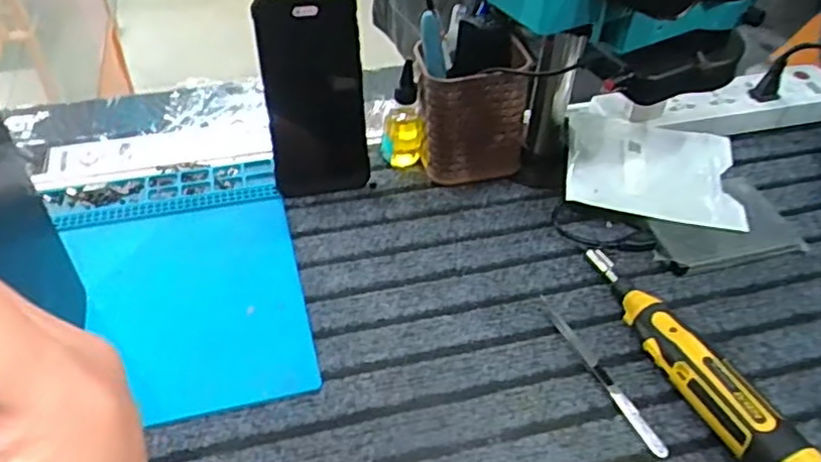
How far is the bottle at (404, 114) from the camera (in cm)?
59.8
